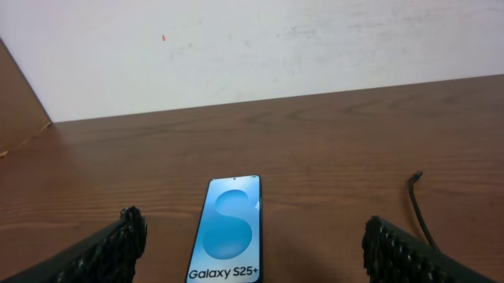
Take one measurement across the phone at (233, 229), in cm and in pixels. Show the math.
Physical size ≈ 7.4 cm
Opposite edges: (198, 229), (261, 229)
Size in pixels = 261 − 198 = 63 px
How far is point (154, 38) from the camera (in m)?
0.547
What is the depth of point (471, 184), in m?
0.312
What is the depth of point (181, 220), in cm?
32.0
